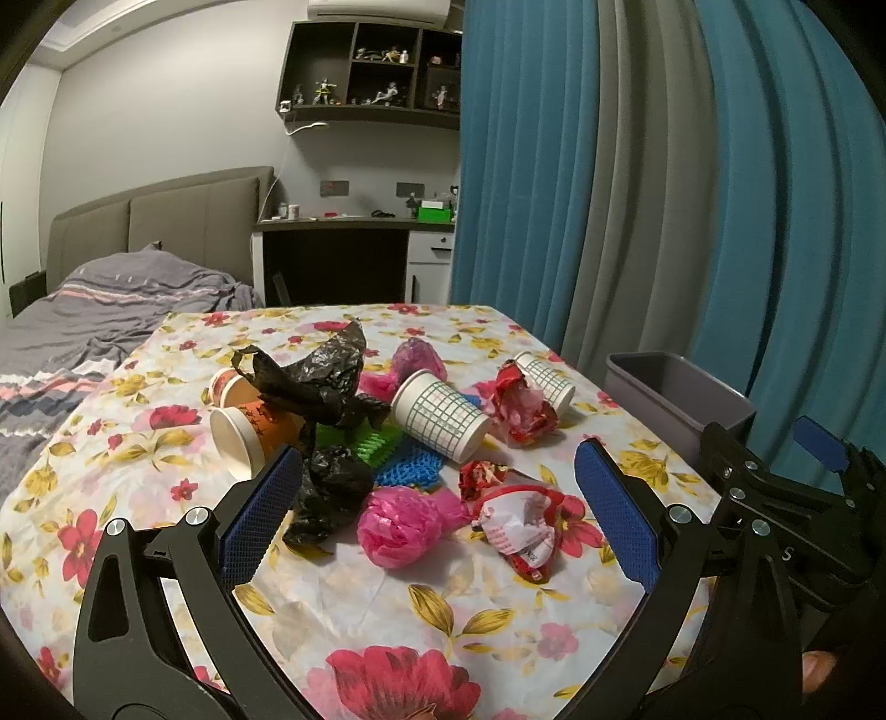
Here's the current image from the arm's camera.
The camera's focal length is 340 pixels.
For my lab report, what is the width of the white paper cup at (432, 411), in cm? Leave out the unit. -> 5.6
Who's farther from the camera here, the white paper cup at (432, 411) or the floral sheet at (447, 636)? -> white paper cup
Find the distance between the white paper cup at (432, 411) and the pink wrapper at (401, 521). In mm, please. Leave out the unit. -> 113
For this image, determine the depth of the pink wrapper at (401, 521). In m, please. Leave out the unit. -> 0.202
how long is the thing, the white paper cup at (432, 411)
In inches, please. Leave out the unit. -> 3.5
